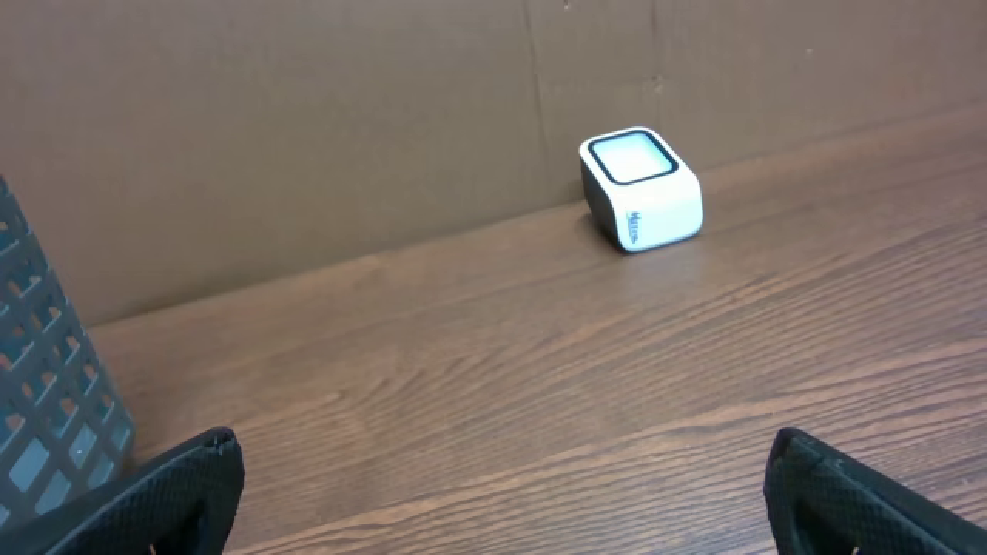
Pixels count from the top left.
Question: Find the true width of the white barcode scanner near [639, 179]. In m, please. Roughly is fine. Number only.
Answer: 0.11

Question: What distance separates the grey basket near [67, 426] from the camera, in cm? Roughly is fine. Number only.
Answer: 28

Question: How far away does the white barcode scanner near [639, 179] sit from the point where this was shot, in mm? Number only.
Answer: 491

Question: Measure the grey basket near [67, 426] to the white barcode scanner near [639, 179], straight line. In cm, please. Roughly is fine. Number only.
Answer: 47

